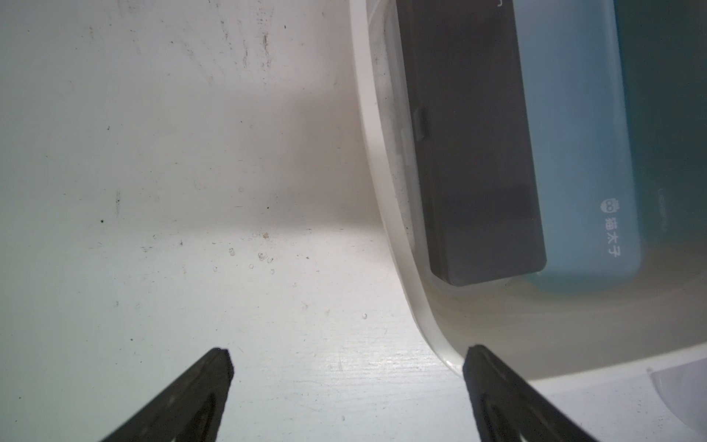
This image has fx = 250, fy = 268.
Input: How far from the camera would you say point column 607, row 348 is?
[1] 1237 millimeters [2] 293 millimeters [3] 601 millimeters [4] 142 millimeters
Output: 4
Input: What's the distance to point column 514, row 327 from the camera position?
[1] 320 millimeters [2] 89 millimeters [3] 169 millimeters
Output: 3
Input: Tell me how far into the scene point column 205, row 211 sits, measured from the camera.
[1] 187 millimeters [2] 59 millimeters [3] 105 millimeters [4] 333 millimeters
Output: 1
Input: the depth at point column 295, row 40?
[1] 404 millimeters [2] 280 millimeters [3] 135 millimeters [4] 194 millimeters
Output: 4
Input: Need depth of point column 193, row 268 from the camera.
[1] 401 millimeters [2] 186 millimeters
Output: 2
Input: From where this photo was taken, how far away is point column 514, row 423?
[1] 111 millimeters [2] 69 millimeters [3] 291 millimeters [4] 180 millimeters
Output: 2
Input: does point column 337, row 147 exceed 100 millimeters in distance from the camera
[1] No [2] Yes
Output: 2
